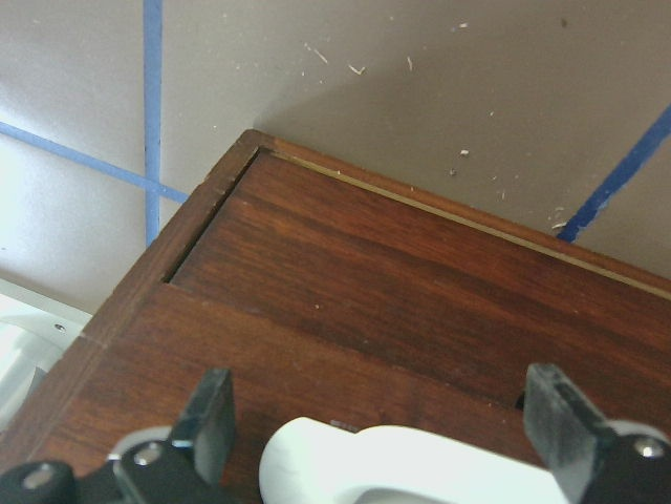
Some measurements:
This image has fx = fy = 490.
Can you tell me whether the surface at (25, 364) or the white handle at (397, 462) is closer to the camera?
The white handle at (397, 462).
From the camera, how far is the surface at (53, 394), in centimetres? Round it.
Approx. 15 cm.
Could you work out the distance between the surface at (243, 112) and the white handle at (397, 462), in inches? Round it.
Approx. 7 in.
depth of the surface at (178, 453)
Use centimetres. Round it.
Approx. 10 cm.
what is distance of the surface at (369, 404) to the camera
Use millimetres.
Approx. 167 mm.
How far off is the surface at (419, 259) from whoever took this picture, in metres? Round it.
Approx. 0.23 m.
